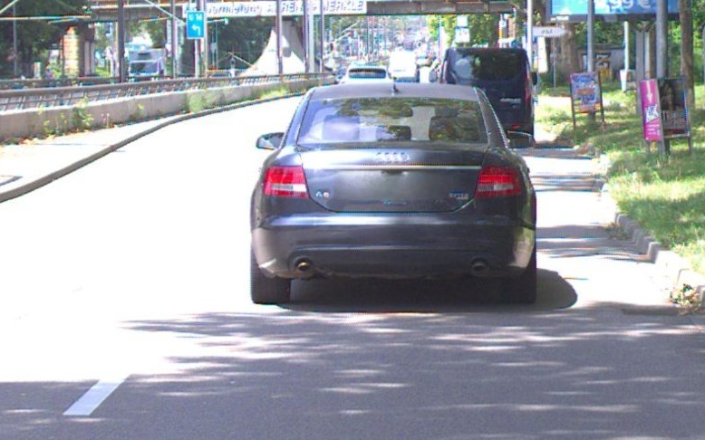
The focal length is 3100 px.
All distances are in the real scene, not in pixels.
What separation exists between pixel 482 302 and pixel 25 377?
5043mm

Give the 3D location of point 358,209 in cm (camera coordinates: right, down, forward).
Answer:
(4, -6, 1856)

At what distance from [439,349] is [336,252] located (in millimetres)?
2549

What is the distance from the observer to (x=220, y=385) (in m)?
14.3

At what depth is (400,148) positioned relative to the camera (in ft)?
61.5

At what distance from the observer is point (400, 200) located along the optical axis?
61.1 feet

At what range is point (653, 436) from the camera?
40.9 feet

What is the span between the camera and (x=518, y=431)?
41.8 ft

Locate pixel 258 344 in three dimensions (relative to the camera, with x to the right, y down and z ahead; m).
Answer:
(-0.49, 0.65, 16.44)

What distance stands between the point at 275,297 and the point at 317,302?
0.58m

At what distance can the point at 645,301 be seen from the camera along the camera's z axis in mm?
19527

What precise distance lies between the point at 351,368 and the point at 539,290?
4.18 meters

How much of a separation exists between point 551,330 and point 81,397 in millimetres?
4247

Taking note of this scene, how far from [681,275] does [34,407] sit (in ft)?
30.1

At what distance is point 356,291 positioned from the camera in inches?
782

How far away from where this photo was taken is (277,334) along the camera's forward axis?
55.9ft

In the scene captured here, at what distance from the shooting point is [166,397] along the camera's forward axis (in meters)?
13.8

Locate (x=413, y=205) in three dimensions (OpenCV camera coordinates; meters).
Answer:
(0.37, -0.09, 18.62)
